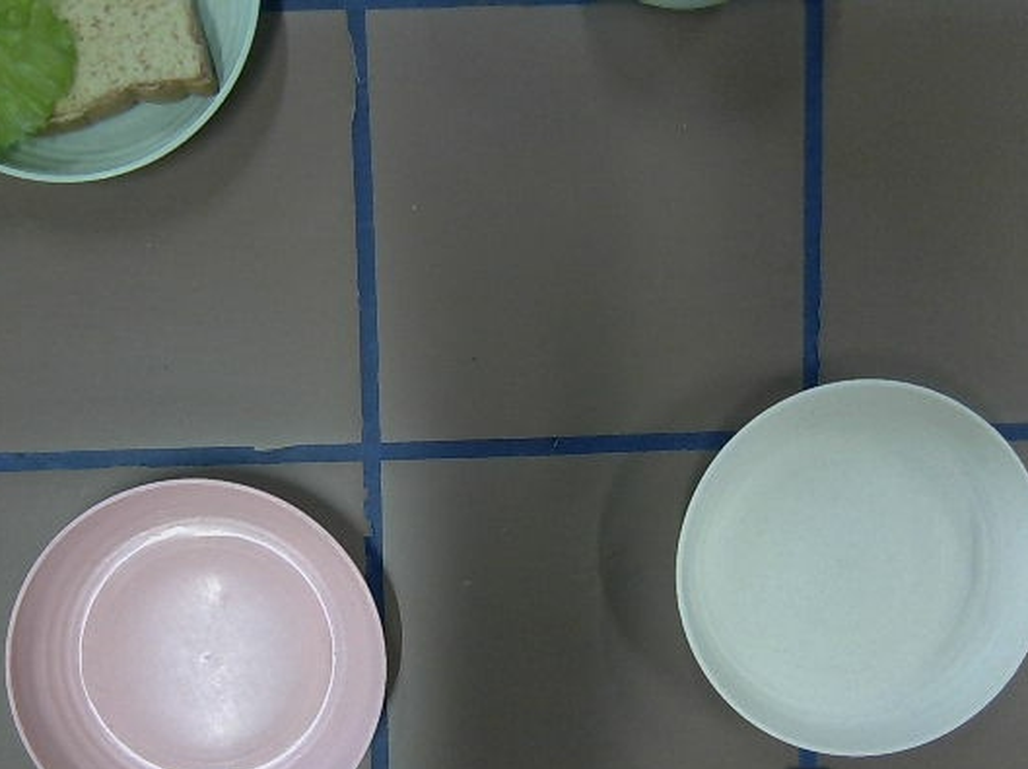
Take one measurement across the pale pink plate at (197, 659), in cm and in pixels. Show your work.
Actual span ≈ 20.3 cm
Edge pixels: (6, 651), (386, 672)
Span in the image = √((386 - 6)² + (672 - 651)²) = 381 px
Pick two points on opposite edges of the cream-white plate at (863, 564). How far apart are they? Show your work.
Actual span ≈ 20.3 cm
Edge pixels: (861, 379), (861, 756)
Span in the image = 756 - 379 = 377 px
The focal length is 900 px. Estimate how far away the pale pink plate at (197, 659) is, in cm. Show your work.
Distance from the camera = focal length · actual span / span in the image = 900 · 20.3 / 381 = 48.0 cm
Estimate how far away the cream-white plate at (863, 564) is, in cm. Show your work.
Distance from the camera = focal length · actual span / span in the image = 900 · 20.3 / 377 = 48.5 cm
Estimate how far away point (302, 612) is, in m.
0.502
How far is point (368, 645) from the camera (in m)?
0.494
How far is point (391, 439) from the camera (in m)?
0.499
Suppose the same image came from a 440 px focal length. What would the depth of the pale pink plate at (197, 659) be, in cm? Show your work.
Distance from the camera = focal length · actual span / span in the image = 440 · 20.3 / 381 = 23.4 cm
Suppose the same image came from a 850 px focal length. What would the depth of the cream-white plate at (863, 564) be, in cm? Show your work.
Distance from the camera = focal length · actual span / span in the image = 850 · 20.3 / 377 = 45.8 cm
